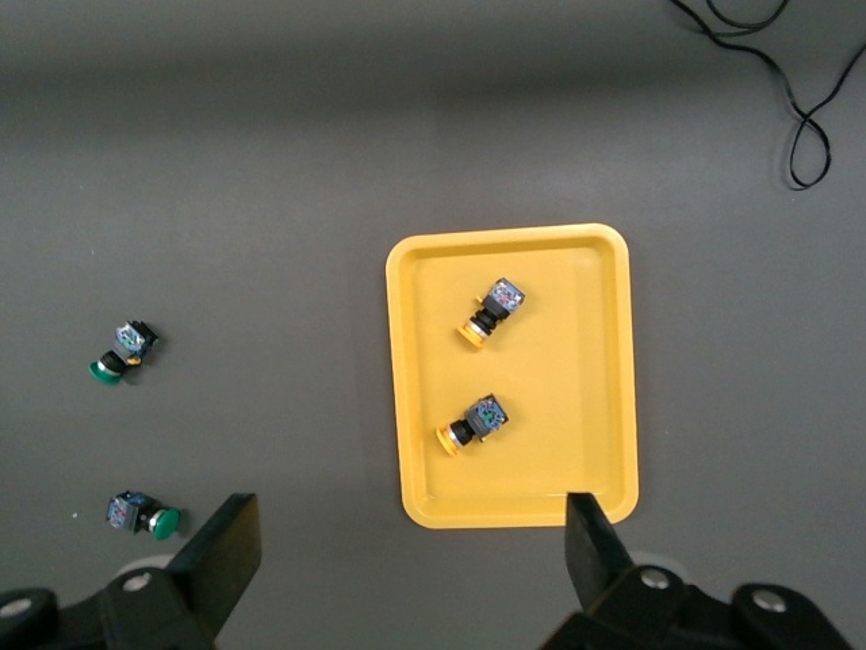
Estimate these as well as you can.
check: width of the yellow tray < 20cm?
No.
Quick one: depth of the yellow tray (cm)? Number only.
59.9
